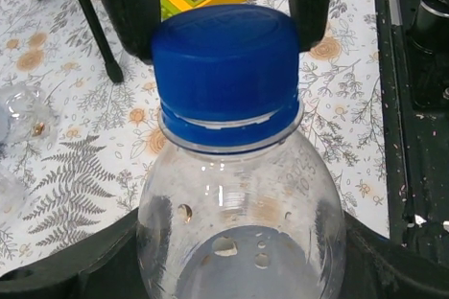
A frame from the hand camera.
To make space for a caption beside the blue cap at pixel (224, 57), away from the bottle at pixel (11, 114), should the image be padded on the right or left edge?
right
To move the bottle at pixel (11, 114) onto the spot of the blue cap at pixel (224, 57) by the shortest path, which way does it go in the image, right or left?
right
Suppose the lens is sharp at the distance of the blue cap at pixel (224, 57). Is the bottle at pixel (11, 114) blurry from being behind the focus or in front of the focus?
behind the focus
